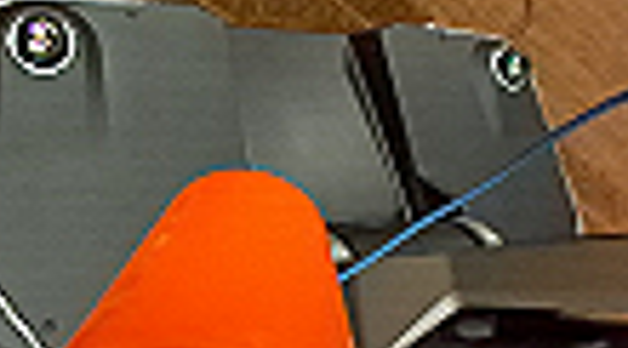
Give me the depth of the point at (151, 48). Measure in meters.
0.462 meters.
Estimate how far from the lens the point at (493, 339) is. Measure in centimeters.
31.2 centimeters.
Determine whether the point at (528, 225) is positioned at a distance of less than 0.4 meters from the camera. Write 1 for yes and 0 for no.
0
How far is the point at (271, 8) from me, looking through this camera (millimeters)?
889 millimeters.
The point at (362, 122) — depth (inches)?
23.6 inches.
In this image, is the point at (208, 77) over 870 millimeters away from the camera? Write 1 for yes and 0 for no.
0
